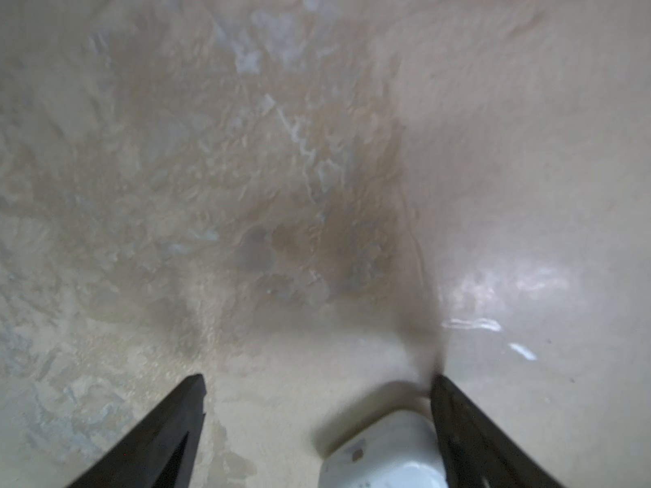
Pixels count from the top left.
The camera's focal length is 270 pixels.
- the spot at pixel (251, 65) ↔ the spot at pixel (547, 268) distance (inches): 3.7
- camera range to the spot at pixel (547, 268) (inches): 3.1
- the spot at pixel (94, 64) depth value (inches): 2.6
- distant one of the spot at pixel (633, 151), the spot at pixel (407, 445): spot at pixel (407, 445)
